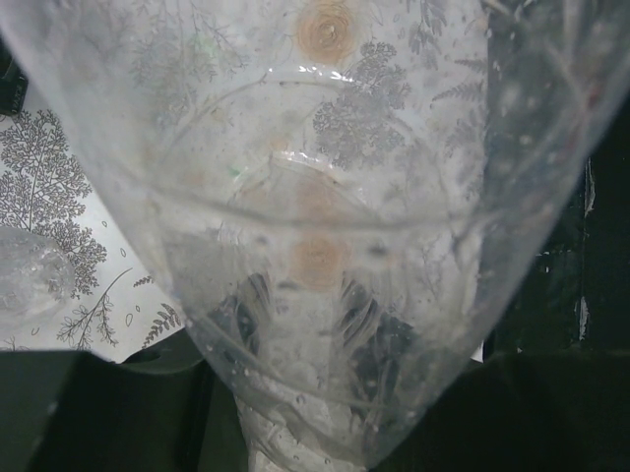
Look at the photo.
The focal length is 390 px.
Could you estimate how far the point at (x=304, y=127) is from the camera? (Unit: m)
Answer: 0.26
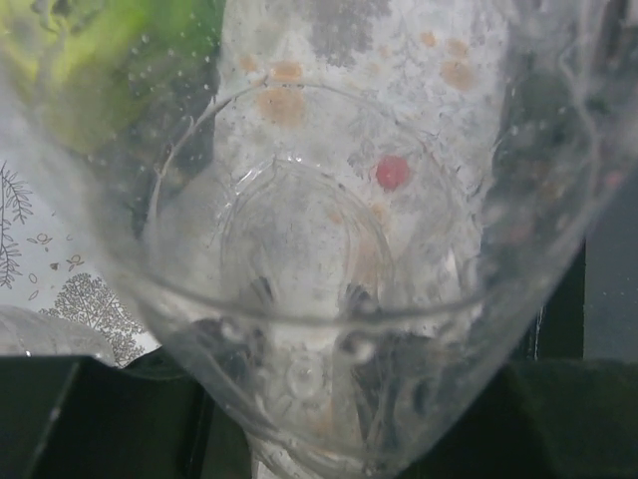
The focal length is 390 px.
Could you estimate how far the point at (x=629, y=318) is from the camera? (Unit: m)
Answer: 0.41
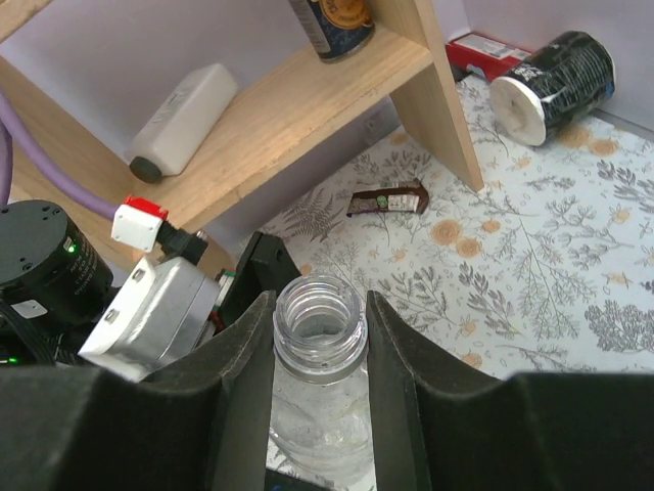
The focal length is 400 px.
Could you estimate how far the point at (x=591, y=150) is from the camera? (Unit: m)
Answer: 0.49
